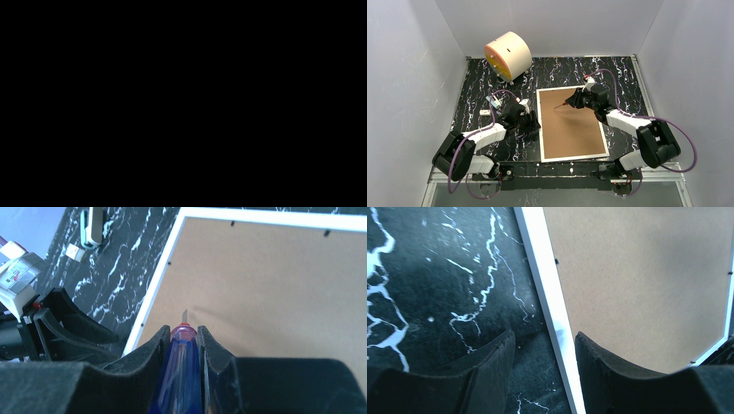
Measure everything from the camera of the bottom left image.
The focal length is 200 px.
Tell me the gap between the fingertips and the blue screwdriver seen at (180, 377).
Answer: 49 millimetres
